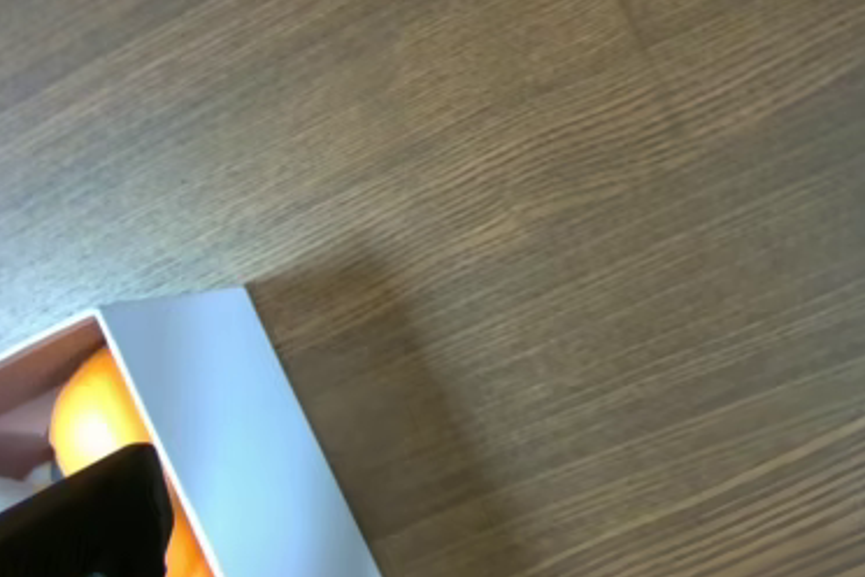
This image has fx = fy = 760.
How far are the gripper fingertips from the orange toy at pixel <96, 417>? A rough figure will do.
It measures 22 cm.
